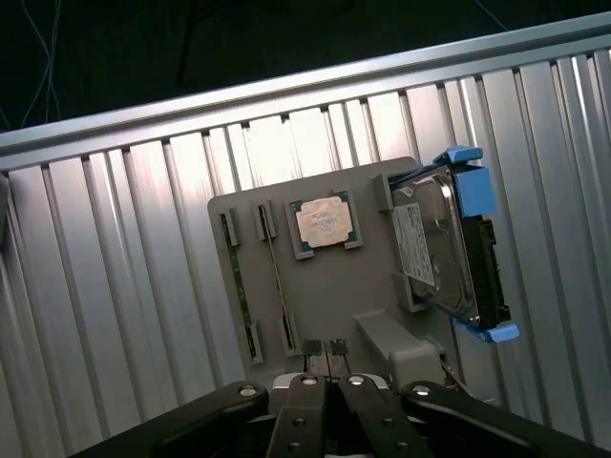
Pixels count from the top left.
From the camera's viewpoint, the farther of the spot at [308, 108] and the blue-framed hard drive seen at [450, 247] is the spot at [308, 108].
